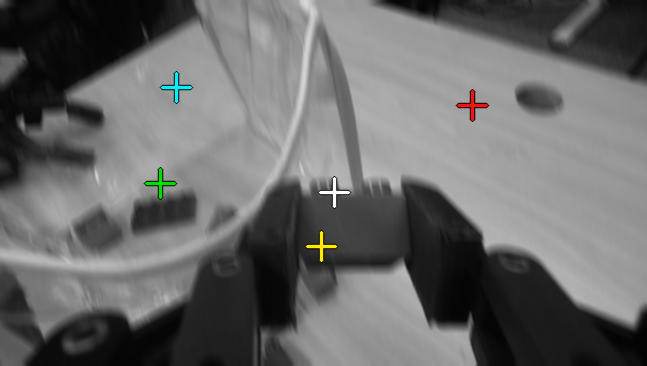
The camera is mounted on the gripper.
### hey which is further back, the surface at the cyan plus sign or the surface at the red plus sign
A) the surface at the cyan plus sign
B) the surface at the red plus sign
A)

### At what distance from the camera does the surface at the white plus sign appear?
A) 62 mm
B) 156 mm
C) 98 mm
C)

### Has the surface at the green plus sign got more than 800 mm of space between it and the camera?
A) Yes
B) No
B)

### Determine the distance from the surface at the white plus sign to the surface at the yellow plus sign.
16 mm

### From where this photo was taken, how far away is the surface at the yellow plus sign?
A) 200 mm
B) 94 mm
B)

